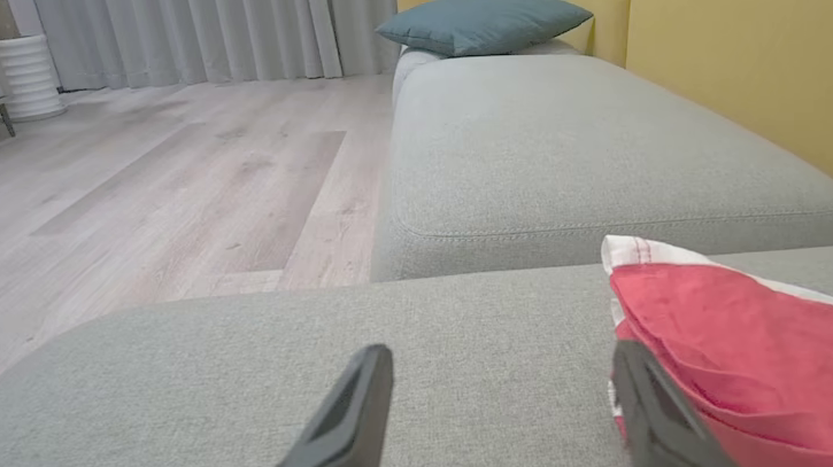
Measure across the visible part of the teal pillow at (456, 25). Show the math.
Real size ≈ 64.3 cm
Edge pixels: (378, 32), (591, 13)
Apparent size = sqrt((591 - 378)^2 + (32 - 13)^2) = 214 px
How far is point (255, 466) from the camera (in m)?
0.249
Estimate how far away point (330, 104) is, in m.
2.715
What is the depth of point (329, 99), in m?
2.813
